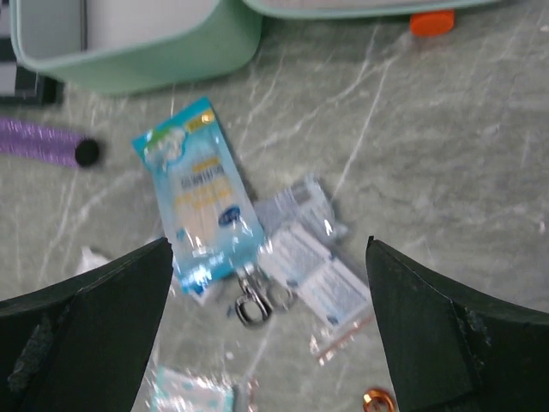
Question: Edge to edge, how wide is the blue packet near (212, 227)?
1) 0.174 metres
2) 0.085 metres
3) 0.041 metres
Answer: 2) 0.085 metres

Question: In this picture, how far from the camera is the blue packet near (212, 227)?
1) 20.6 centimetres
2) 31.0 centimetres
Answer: 2) 31.0 centimetres

